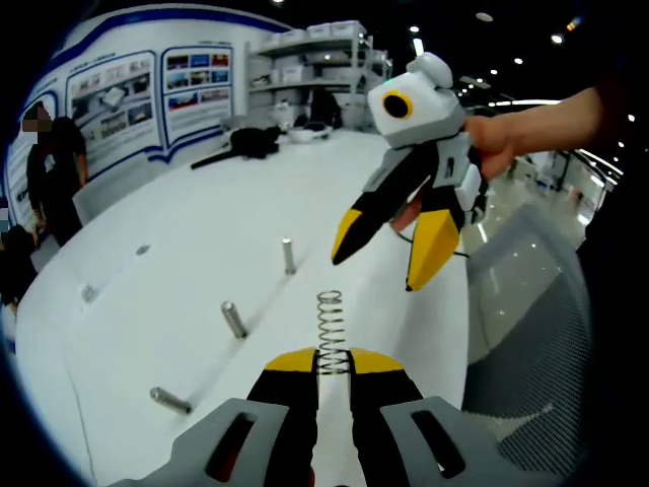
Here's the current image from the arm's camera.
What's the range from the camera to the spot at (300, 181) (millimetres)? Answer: ~598 millimetres
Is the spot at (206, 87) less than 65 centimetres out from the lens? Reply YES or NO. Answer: NO
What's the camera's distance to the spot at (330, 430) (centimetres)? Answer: ~15 centimetres
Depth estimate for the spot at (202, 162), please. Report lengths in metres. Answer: ~0.77 metres
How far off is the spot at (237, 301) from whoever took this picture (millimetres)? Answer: ~264 millimetres
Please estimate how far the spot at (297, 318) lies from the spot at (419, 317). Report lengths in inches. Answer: ~6 inches
